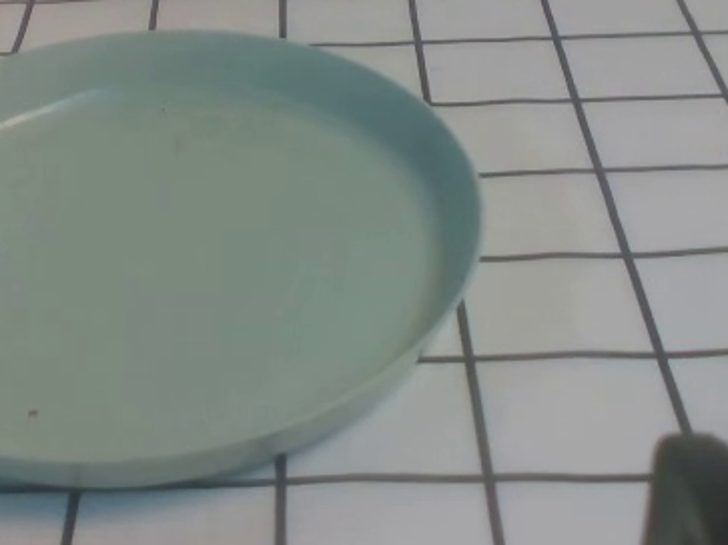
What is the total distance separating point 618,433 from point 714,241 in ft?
0.281

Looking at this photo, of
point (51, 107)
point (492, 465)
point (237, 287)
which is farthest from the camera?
point (51, 107)

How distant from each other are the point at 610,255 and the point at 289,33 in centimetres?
17.1

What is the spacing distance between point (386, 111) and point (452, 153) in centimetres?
3.3

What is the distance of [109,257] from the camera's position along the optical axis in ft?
1.138

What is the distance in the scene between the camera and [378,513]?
0.921 ft

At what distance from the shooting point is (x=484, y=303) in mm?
339

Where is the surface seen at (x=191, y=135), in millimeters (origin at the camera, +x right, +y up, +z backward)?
(-56, 44, -390)

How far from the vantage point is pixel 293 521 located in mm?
279

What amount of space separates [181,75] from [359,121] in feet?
0.211

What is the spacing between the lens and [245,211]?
362mm

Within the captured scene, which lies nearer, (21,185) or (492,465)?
(492,465)

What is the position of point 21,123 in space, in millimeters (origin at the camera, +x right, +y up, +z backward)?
(-112, 49, -392)

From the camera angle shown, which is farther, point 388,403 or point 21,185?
point 21,185

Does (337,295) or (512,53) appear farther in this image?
(512,53)

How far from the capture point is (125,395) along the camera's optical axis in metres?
0.306

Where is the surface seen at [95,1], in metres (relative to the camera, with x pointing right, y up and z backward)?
(-0.109, 0.110, -0.490)

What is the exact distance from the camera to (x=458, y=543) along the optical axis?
0.899ft

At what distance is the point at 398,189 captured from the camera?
36.7 cm

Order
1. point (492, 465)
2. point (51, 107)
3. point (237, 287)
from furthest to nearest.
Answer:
point (51, 107), point (237, 287), point (492, 465)

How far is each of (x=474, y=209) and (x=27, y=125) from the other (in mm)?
152

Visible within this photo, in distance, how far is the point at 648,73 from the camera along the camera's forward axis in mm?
436

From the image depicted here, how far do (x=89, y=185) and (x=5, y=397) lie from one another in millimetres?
90
